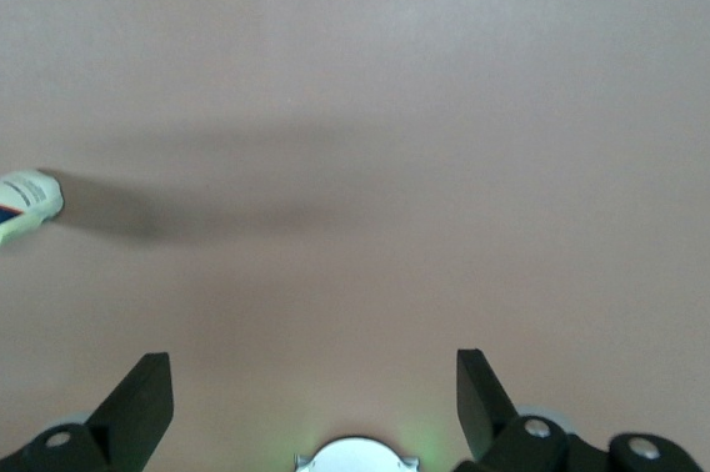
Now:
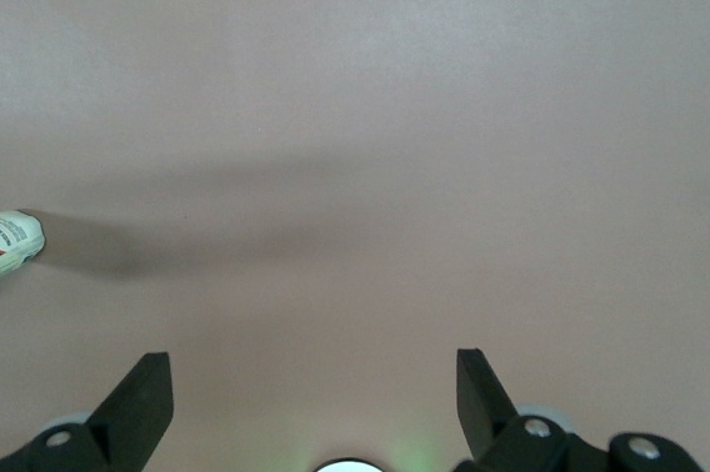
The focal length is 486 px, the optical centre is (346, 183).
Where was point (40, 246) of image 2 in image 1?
[59, 207]
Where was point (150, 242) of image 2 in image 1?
[170, 209]
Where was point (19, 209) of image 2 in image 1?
[38, 168]
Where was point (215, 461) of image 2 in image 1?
[225, 428]
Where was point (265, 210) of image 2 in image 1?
[289, 183]
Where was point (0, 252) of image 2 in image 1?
[19, 212]
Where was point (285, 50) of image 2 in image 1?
[320, 17]
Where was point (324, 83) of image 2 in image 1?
[359, 54]
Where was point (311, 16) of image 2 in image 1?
out of view
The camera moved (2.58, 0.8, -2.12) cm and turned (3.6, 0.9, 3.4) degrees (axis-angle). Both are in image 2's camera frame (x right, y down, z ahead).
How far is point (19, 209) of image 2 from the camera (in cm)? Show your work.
Same point in image 1: (38, 168)
Lens distortion: small
With the camera's turn undone = (38, 168) rotated by (-3.6, -0.9, -3.4) degrees = (27, 217)
Parallax in x = 27 - 19 = 8 px, too small to triangulate
Estimated depth ≈ 64.0 cm
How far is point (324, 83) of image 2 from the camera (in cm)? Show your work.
Same point in image 1: (359, 54)
Lens distortion: small
With the camera's turn undone = (359, 54) rotated by (-3.6, -0.9, -3.4) degrees = (345, 86)
Parallax in x = 345 - 324 = 21 px
Pixels from centre = 345 - 346 = -1 px
Depth = (focal length × move right - pixels from centre × move ahead) / parallax = (486 × 2.58 - (-1) × (-2.12)) / 21 = (1253.88 - 2.12) / 21 = 1251.76 / 21 = 59.6 cm
